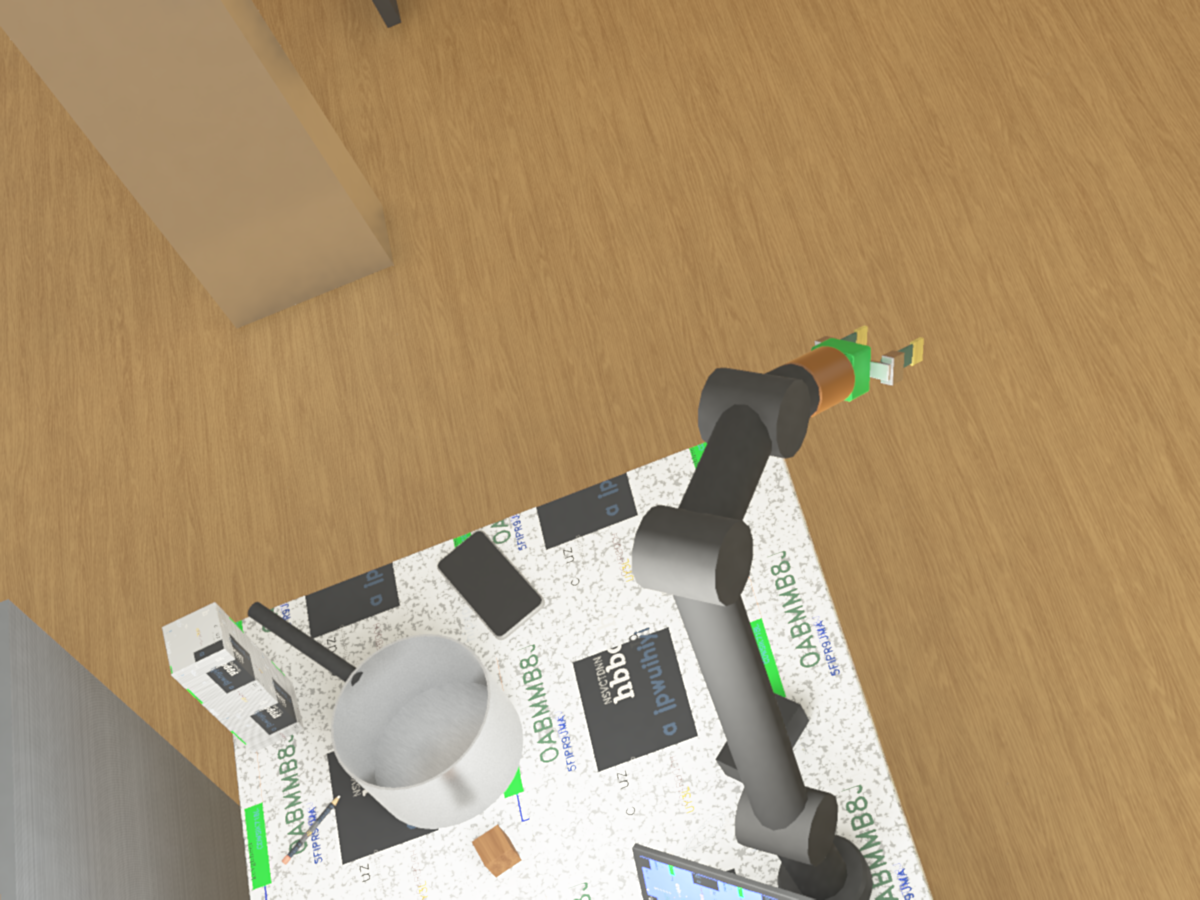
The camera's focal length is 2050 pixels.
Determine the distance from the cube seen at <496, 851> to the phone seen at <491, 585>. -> 0.38 m
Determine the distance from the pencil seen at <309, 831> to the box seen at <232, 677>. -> 0.21 m
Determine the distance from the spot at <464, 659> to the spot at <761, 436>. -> 0.71 m
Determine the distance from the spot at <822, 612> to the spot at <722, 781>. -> 0.23 m
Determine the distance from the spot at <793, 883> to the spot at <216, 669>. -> 0.72 m
